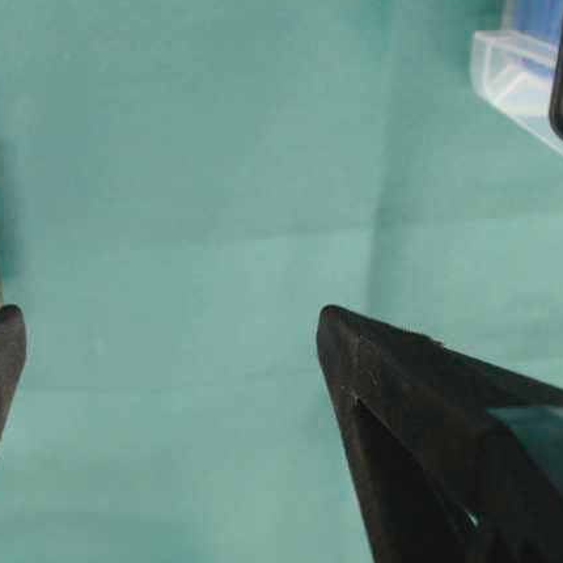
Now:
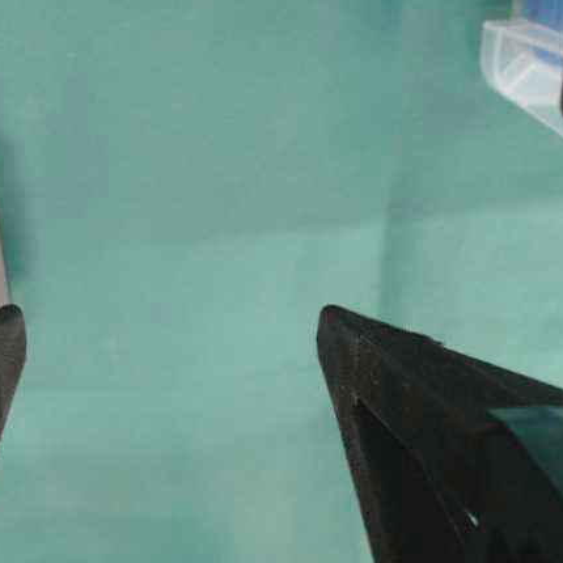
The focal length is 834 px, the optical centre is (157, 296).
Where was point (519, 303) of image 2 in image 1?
[503, 310]
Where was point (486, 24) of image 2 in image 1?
[476, 34]
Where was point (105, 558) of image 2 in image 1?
[90, 558]
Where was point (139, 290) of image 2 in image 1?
[129, 291]
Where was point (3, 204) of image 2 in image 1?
out of view
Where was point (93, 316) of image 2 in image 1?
[83, 316]
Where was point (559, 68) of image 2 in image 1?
[548, 79]
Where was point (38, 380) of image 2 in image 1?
[27, 379]
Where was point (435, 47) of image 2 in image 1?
[425, 56]
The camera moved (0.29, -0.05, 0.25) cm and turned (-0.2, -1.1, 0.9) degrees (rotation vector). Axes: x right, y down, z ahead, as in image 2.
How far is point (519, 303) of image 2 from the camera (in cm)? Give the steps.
Same point in image 1: (503, 310)
Lens distortion: small
Without the rotation = (503, 310) rotated by (0.2, 1.1, -0.9) degrees = (522, 302)
Shift in x = 522 - 519 = 3 px, too small to triangulate
Depth ≈ 42.0 cm
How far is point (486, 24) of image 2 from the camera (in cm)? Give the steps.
Same point in image 1: (476, 34)
Lens distortion: small
Without the rotation = (476, 34) rotated by (0.2, 1.1, -0.9) degrees = (491, 24)
Shift in x = 491 - 486 = 5 px, too small to triangulate
Depth ≈ 34.3 cm
